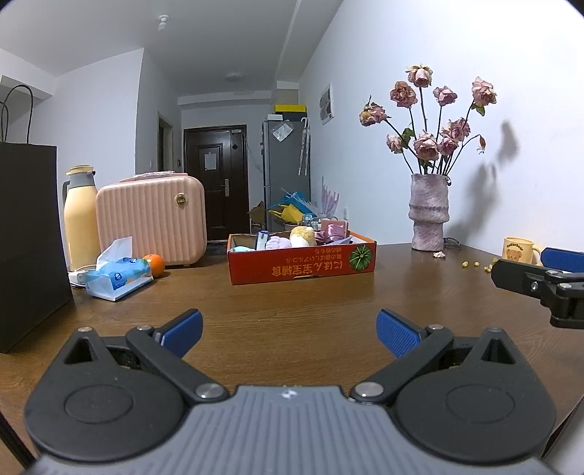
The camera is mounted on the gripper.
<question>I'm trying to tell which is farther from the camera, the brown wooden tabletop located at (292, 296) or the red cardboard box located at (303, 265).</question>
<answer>The red cardboard box.</answer>
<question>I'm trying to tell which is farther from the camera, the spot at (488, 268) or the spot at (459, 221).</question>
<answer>The spot at (459, 221).</answer>
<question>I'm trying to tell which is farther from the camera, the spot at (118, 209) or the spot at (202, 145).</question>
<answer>The spot at (202, 145).</answer>
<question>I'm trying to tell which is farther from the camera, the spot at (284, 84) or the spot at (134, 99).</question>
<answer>The spot at (284, 84).</answer>
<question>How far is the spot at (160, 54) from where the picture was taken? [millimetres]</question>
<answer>2506mm.</answer>
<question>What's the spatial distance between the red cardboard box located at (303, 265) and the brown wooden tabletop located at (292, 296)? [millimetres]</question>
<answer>102mm.</answer>
